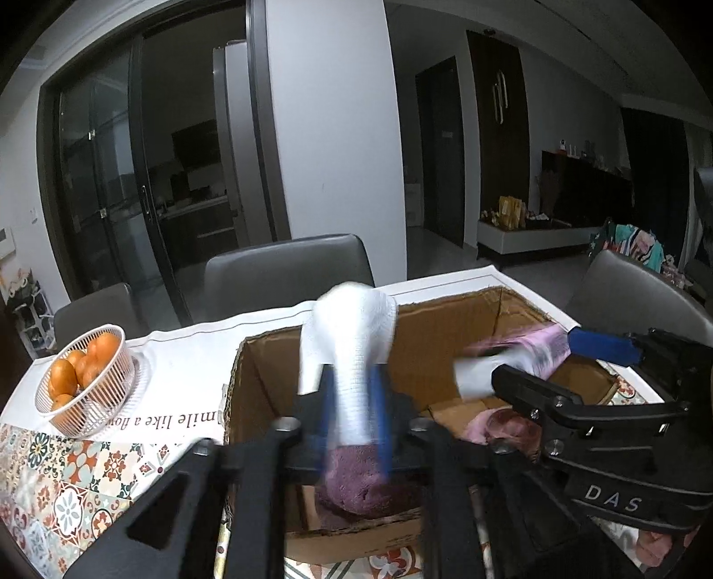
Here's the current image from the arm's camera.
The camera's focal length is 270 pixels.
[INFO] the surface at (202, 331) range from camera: 18.9 in
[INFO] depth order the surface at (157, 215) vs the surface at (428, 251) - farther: the surface at (428, 251)
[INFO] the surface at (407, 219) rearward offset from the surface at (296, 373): 125.1 in
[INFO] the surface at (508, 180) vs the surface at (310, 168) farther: the surface at (508, 180)
